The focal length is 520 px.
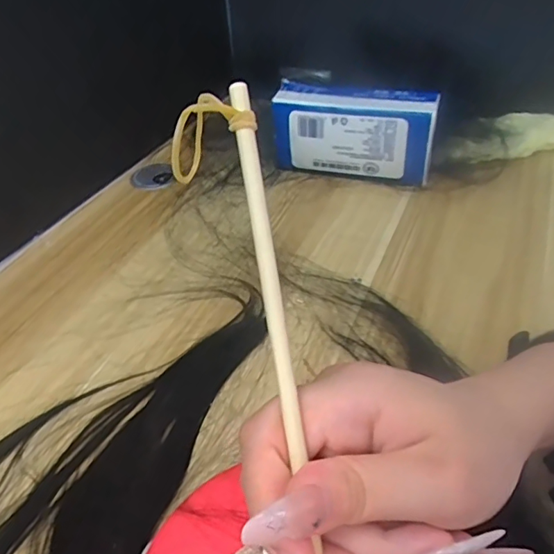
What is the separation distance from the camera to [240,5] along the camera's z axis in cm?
76.2

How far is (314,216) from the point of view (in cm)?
55.2

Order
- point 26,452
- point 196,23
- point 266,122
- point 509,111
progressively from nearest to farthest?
point 26,452, point 266,122, point 509,111, point 196,23

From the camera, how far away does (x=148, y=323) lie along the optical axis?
451mm

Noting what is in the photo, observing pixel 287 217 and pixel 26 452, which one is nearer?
pixel 26 452

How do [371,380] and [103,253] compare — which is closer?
[371,380]

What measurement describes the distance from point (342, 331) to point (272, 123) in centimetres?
29.2

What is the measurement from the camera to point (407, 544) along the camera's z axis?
0.171 m

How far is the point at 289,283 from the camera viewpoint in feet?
1.541

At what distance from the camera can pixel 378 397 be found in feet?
0.569

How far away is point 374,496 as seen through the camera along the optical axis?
0.527 feet

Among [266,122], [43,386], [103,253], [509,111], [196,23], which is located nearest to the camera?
[43,386]

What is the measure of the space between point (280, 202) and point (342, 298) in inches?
6.14

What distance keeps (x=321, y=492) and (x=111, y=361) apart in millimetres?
301

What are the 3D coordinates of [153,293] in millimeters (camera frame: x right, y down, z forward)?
(-117, 15, 490)

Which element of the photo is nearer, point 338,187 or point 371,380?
point 371,380

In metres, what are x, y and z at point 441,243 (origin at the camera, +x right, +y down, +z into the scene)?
(0.163, -0.033, 0.515)

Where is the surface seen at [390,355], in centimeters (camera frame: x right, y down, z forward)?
(8.7, 6.0, 39.8)

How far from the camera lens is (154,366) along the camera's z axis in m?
0.414

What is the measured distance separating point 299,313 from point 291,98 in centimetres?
27.0

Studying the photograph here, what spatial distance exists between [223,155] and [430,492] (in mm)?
543

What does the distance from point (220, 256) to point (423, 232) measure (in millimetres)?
206

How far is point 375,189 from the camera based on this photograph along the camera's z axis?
59.7cm
